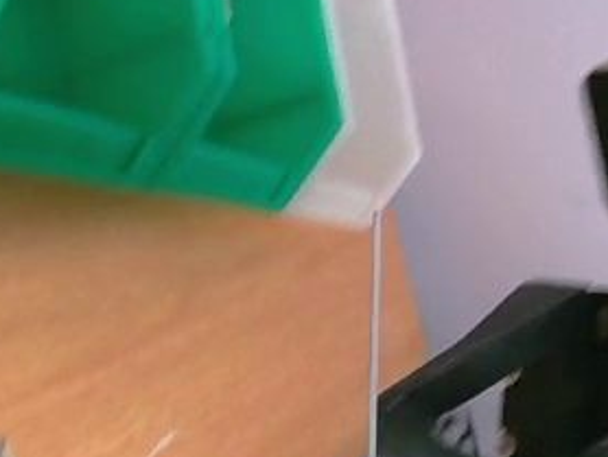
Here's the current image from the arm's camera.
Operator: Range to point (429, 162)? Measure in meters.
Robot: About 0.740 meters.
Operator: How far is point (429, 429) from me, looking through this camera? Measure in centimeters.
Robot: It's about 18.6 centimeters away.
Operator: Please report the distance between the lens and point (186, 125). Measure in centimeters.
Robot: Close to 37.7 centimeters.
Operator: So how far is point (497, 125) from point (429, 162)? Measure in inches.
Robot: Best guess: 2.6 inches.
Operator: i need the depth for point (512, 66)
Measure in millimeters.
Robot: Close to 705 millimeters.
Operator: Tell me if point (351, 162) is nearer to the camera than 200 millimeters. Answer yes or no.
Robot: no
